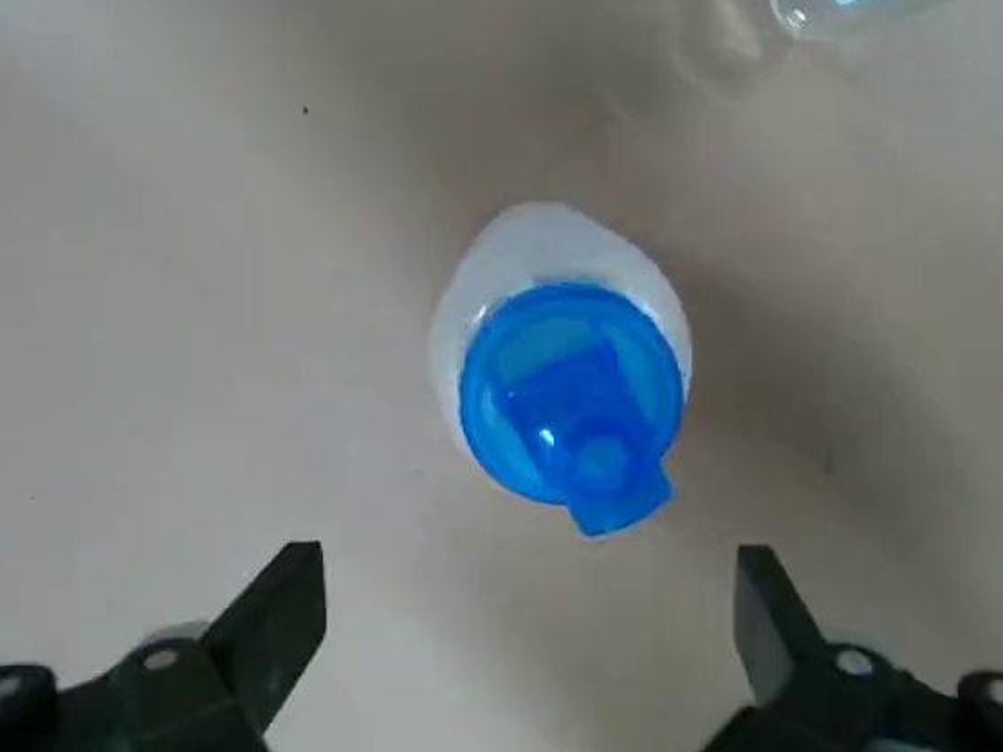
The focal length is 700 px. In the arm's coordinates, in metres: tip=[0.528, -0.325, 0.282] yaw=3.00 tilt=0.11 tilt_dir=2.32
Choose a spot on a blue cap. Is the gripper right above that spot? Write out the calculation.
Blue cap: at (570, 381)
Where the gripper would land: (532, 490)
Offset right in the picture: about 0.010 m
Offset up in the picture: about 0.032 m
Picture right, in the arm's axes = (cos(yaw), sin(yaw)) = (cos(3.00), sin(3.00)) = (-0.990, 0.141)
Picture up, in the arm's axes = (-sin(yaw), cos(yaw)) = (-0.141, -0.990)
Move = offset right * picture right + offset up * picture up = 0.010 * (-0.990, 0.141) + 0.032 * (-0.141, -0.990) = (-0.014, -0.030) m
Goal = tip + move = (0.528, -0.325) + (-0.014, -0.030) = (0.514, -0.355) m
Length of the move = sqrt((-0.014)^2 + (-0.030)^2) = 0.033 m
Lined up (within 0.02 m)? 0.033 >= 0.02, so no
